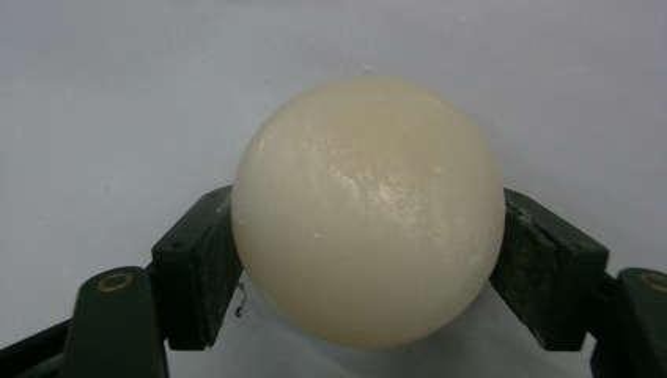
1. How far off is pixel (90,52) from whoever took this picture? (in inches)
5.3
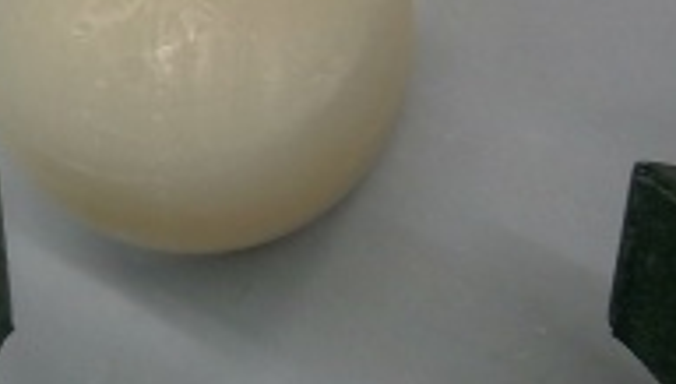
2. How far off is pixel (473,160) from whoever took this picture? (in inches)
4.9
